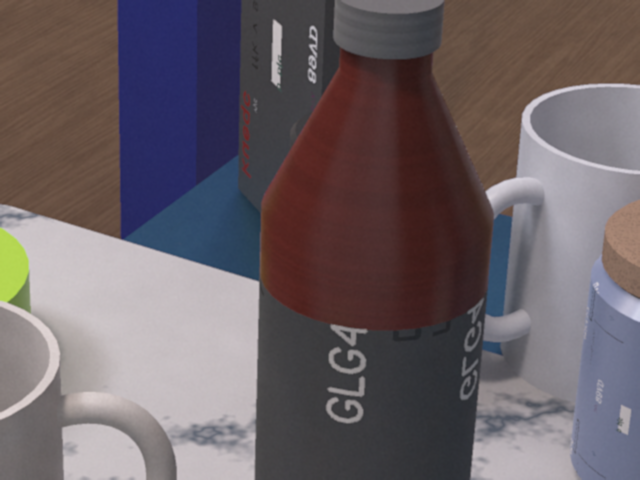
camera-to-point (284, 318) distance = 51.7 centimetres
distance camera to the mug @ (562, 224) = 68.9 centimetres
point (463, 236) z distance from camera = 50.5 centimetres
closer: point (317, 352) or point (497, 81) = point (317, 352)
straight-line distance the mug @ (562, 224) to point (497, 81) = 204.4 centimetres
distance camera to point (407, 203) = 49.6 centimetres
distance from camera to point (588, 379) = 64.4 centimetres
